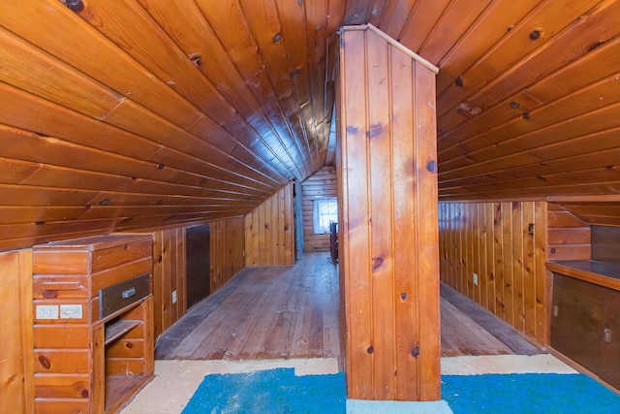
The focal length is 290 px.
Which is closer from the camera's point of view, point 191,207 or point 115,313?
point 115,313

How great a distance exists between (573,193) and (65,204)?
2.74 metres

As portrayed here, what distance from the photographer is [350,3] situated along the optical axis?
1167 millimetres

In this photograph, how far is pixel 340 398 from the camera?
1.55 meters

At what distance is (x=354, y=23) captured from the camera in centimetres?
136

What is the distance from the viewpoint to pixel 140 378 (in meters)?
1.72

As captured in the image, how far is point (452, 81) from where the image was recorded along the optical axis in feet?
4.63

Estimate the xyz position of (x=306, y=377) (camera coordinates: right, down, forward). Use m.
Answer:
(-0.02, 1.04, 1.77)

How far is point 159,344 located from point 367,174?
2.05 metres

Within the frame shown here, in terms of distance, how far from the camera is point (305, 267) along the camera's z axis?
16.9ft

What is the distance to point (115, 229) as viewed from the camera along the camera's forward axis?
6.13 ft

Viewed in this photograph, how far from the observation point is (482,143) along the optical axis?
1724mm

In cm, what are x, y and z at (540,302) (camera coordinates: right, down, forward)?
(171, 71, 216)

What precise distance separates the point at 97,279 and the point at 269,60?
129 centimetres

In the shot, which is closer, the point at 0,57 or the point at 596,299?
the point at 0,57

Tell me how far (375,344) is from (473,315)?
1.78m

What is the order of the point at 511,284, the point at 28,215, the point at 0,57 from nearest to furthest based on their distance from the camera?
1. the point at 0,57
2. the point at 28,215
3. the point at 511,284

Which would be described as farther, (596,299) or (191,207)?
(191,207)

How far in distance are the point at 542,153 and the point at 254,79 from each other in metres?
1.51

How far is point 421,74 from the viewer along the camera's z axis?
4.56 feet

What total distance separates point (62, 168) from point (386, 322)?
4.86 ft

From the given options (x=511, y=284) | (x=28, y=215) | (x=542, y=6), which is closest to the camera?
(x=542, y=6)

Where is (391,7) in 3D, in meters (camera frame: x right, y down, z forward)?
(0.33, -0.81, 1.18)
